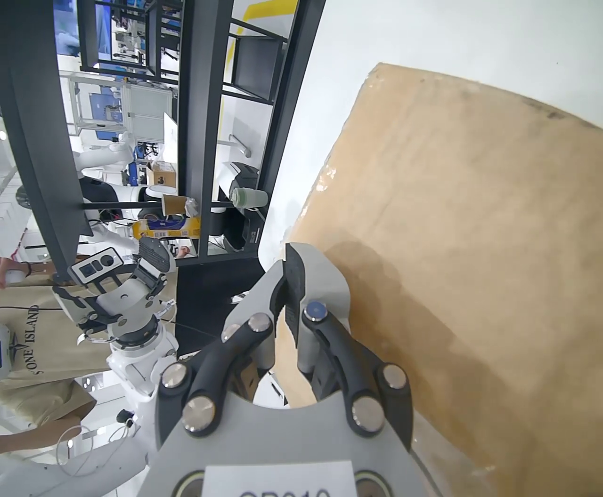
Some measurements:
Q: How much distance separates the camera from the spot at pixel (x=107, y=276)? (in centimeters)
A: Approximately 32.2 centimetres
Q: Check if the spot at pixel (x=504, y=437) is closer to camera than the spot at pixel (x=300, y=175).
A: Yes
Q: What's the distance to the spot at pixel (x=459, y=223) from the camera position? (in centimeters)
A: Approximately 7.3 centimetres
Q: How far away from the viewer does the spot at pixel (x=182, y=303) sit? (in centimeters)
A: Approximately 70.9 centimetres
Q: Which is nearer to us in this shot, the spot at pixel (x=193, y=16) or the spot at pixel (x=484, y=248)?
A: The spot at pixel (x=484, y=248)
